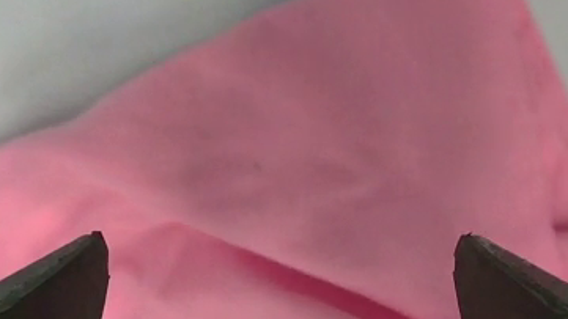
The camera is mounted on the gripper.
Q: In gripper-forward terms, how far away is the pink t-shirt at column 324, row 269 from the tips? (in centimetres)
A: The approach depth from the fingertips to the pink t-shirt at column 324, row 269 is about 2.3 centimetres.
Q: If the jaws kept going straight ahead, would they pass within 2.3 centimetres of the pink t-shirt at column 324, row 269? Answer yes or no.
A: No.
